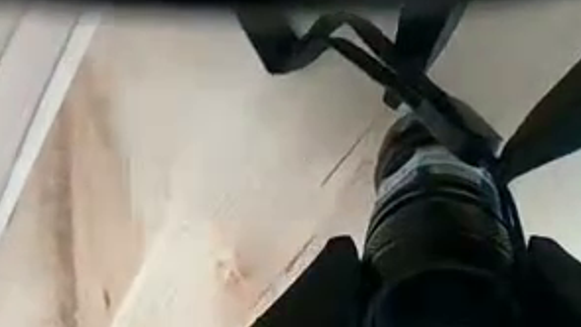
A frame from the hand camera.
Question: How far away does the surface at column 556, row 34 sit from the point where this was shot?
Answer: 7.1 inches

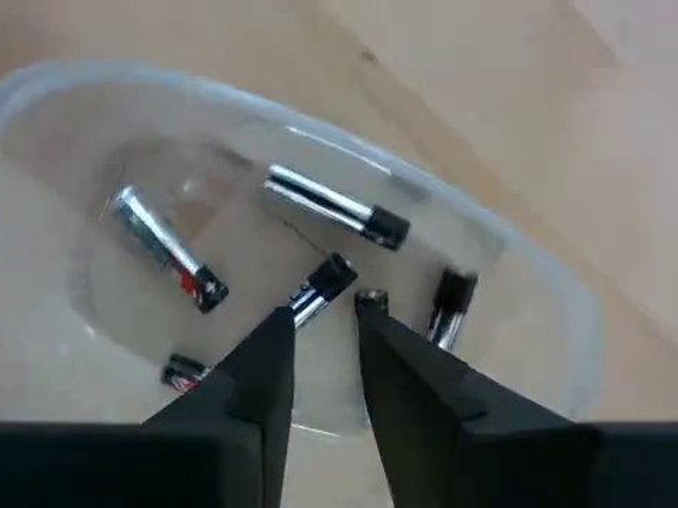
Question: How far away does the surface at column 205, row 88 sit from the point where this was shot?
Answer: 5.1 inches

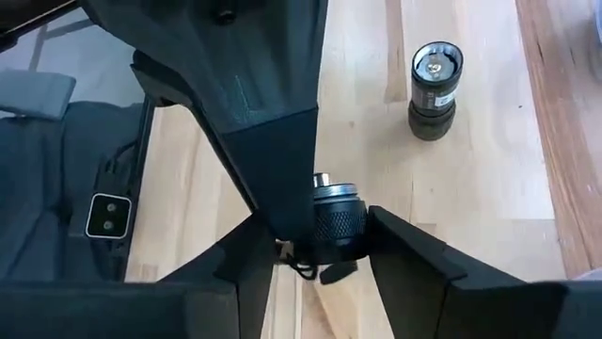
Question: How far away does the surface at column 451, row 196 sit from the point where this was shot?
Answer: 9.3 inches

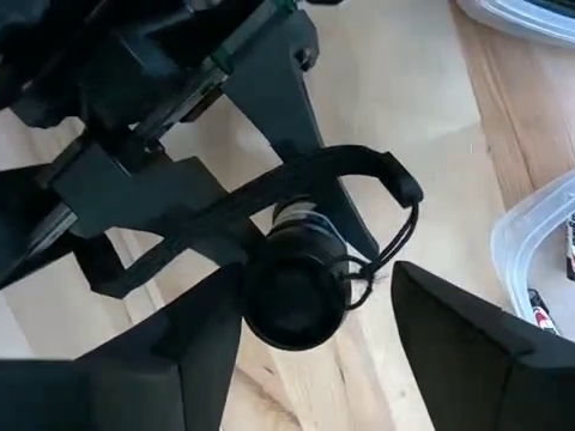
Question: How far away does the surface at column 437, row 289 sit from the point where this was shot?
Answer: 3.4 inches

